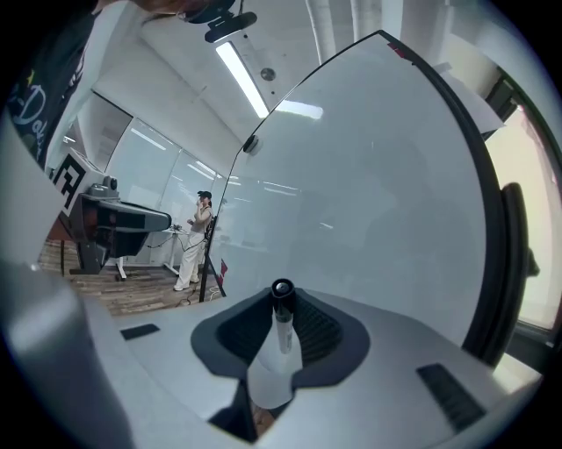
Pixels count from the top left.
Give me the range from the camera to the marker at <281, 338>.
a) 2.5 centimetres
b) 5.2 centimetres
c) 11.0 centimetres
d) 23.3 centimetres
c) 11.0 centimetres
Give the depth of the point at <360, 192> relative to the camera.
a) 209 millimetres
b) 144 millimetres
b) 144 millimetres
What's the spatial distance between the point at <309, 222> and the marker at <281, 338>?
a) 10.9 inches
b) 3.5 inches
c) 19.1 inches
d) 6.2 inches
d) 6.2 inches
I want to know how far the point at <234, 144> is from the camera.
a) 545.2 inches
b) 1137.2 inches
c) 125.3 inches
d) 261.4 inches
c) 125.3 inches
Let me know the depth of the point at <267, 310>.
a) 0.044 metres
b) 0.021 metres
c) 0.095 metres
c) 0.095 metres
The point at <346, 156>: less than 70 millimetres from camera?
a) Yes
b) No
b) No
